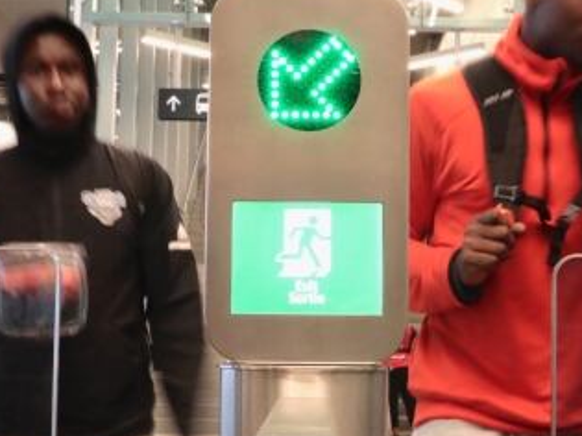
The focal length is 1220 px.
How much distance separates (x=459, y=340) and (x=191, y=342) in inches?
29.1

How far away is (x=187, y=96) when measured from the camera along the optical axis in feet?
27.6

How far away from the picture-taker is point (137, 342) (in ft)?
7.36

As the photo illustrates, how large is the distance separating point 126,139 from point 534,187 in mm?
9140

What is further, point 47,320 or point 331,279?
point 47,320

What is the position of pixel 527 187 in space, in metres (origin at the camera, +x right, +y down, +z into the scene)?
(0.33, -0.04, 1.68)

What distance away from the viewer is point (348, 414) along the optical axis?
174cm

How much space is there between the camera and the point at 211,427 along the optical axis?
11.1 feet

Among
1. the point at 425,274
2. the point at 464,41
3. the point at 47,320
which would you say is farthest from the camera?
the point at 464,41

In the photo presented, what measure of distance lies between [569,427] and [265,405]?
1.43 feet

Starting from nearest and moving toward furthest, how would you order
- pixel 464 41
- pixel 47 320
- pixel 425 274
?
pixel 425 274 → pixel 47 320 → pixel 464 41

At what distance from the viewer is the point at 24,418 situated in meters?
2.12

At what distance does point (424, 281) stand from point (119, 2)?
8.99 meters

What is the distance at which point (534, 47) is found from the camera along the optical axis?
1711 millimetres

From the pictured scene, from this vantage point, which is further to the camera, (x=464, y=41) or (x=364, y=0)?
(x=464, y=41)

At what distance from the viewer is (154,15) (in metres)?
9.57

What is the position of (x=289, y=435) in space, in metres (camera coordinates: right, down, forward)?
(0.00, 0.21, 1.21)

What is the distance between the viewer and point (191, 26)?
9.73 meters

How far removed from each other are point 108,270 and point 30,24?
1.81 feet

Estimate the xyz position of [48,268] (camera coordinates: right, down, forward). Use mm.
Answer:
(-412, 86, 2101)

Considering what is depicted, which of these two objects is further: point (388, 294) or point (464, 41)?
point (464, 41)

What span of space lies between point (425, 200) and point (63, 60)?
925 millimetres

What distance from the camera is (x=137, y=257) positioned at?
2295 millimetres
